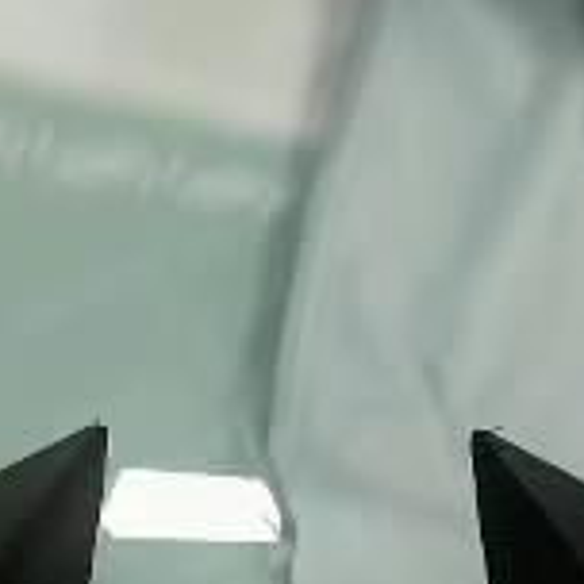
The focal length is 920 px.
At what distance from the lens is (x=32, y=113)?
0.230m

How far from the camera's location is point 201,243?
0.264 meters

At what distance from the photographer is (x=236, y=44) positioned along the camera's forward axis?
0.247 meters

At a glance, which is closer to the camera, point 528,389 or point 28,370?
point 28,370

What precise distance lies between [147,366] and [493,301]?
0.126 m

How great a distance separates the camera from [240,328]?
0.280 meters

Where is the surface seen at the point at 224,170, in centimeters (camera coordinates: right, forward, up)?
(-1.9, 25.9, 3.4)

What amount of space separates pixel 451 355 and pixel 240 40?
137mm

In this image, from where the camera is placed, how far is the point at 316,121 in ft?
0.874

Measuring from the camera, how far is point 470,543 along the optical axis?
370 millimetres

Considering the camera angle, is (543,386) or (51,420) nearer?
(51,420)

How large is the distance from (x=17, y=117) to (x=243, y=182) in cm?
6.5

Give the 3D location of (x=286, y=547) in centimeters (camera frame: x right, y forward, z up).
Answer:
(-0.2, 32.4, -9.1)

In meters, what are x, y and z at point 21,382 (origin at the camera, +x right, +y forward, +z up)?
(-0.075, 0.255, -0.025)

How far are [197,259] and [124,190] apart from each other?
1.20 inches

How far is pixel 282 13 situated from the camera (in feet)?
0.821

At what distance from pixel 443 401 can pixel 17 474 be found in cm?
24.6

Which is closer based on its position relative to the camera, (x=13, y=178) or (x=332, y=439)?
(x=13, y=178)

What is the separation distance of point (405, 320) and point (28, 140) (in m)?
0.138

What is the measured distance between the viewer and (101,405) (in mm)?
269

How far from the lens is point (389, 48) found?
0.883 ft
